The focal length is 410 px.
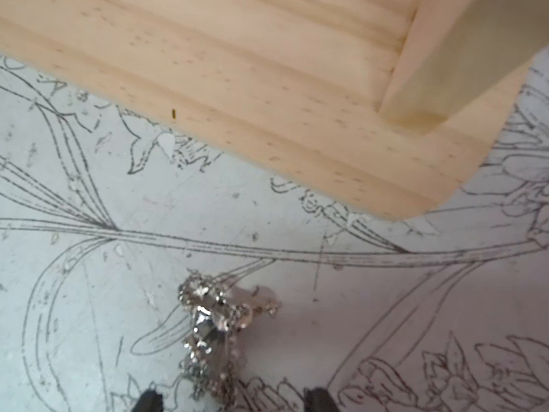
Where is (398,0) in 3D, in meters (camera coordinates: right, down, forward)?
(0.034, -0.053, 0.115)

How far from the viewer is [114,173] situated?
120 millimetres

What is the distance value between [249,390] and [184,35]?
0.095m

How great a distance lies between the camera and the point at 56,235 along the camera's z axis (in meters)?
0.120

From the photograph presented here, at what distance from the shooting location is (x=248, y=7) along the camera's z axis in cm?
11.6

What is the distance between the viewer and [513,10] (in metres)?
0.070

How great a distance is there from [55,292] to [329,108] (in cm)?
9.4

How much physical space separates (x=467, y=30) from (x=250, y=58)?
0.058m

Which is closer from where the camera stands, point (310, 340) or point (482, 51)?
point (482, 51)

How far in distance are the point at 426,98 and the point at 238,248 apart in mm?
61

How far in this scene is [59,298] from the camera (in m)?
0.119

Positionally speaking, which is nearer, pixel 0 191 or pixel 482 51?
pixel 482 51

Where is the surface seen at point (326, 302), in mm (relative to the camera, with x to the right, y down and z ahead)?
(14, 24, 117)

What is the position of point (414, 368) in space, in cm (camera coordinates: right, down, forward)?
(3.6, 3.9, 11.6)

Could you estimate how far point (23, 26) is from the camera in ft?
0.398

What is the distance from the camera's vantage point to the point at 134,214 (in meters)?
0.119

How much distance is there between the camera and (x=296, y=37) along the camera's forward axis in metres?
0.116

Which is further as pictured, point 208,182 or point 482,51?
point 208,182

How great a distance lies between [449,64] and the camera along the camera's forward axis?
0.088 metres

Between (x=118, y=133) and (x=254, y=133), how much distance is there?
1.64 inches

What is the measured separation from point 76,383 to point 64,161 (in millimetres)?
61
